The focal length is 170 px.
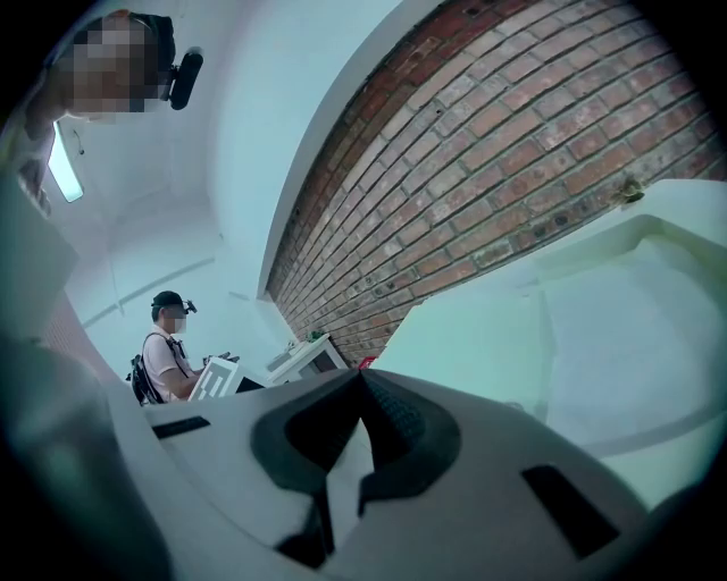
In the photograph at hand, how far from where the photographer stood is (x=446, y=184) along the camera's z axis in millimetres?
395

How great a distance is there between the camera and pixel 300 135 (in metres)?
0.445

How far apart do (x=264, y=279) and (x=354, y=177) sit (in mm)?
1230

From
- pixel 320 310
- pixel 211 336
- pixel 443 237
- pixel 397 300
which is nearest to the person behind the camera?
pixel 443 237

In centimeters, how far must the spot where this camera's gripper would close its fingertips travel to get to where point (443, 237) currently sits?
47.1

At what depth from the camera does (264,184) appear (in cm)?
69.7

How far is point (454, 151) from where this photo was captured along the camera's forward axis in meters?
0.343

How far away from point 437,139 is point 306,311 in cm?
127.7

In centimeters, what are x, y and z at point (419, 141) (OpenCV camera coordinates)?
(15.6, -40.4, 38.2)

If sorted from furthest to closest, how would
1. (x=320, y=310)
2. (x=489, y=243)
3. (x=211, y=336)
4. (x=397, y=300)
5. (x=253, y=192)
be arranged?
(x=211, y=336) > (x=320, y=310) > (x=253, y=192) > (x=397, y=300) > (x=489, y=243)

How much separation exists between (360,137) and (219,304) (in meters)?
2.000

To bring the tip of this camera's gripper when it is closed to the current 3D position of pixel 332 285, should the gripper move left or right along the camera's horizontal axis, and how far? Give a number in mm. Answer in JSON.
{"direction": "left", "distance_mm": 163}

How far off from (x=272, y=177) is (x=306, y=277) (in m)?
0.605

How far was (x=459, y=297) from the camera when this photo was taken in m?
0.419

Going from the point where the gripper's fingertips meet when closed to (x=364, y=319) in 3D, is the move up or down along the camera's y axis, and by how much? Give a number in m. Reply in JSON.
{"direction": "down", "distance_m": 0.116}

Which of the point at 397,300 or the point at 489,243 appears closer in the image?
the point at 489,243

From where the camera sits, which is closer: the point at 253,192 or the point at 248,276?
the point at 253,192

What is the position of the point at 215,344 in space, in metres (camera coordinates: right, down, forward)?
(-1.524, 0.602, 1.382)

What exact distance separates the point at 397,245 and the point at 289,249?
78.4 centimetres

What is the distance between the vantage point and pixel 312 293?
3.552 feet

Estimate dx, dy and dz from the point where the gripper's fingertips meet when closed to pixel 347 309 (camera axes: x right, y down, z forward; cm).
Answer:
(-8.4, 7.3, 80.4)

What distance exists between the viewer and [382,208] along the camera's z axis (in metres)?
0.548

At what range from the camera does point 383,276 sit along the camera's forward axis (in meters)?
0.665

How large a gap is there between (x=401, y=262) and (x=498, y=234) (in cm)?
31.3

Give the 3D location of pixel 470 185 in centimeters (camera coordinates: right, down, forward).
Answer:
(27.3, -25.7, 35.9)

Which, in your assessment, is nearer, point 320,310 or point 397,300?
point 397,300

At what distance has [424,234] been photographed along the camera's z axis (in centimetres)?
49.7
